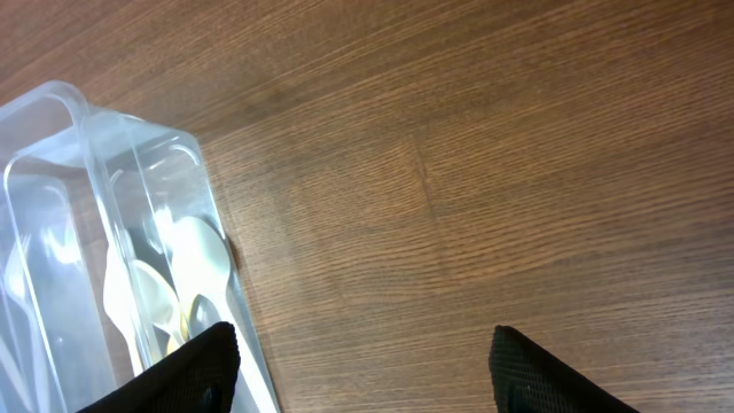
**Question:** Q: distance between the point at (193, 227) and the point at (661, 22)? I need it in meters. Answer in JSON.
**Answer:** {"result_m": 0.321}

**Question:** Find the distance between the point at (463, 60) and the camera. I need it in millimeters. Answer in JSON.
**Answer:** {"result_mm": 226}

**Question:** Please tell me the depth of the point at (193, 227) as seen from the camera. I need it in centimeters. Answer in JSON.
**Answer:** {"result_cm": 28.3}

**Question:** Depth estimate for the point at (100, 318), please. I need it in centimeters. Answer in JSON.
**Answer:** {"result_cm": 32.8}

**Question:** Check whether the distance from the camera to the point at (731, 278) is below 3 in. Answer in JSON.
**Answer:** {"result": false}

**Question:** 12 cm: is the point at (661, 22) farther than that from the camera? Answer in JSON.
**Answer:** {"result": true}

